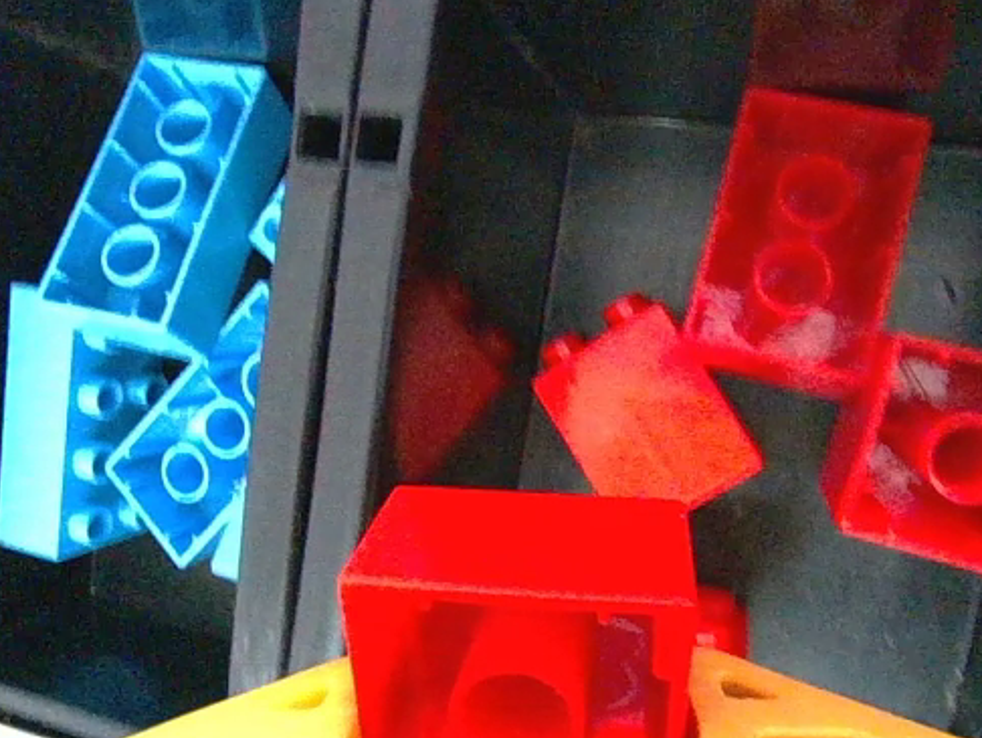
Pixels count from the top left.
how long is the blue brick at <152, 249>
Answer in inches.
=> around 2.6 inches
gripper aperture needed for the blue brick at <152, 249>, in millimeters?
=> Looks like 35 millimeters.
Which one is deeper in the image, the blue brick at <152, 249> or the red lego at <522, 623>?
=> The blue brick.
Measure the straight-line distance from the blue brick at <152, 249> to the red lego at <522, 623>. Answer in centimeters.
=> Roughly 13.8 centimeters in a straight line.
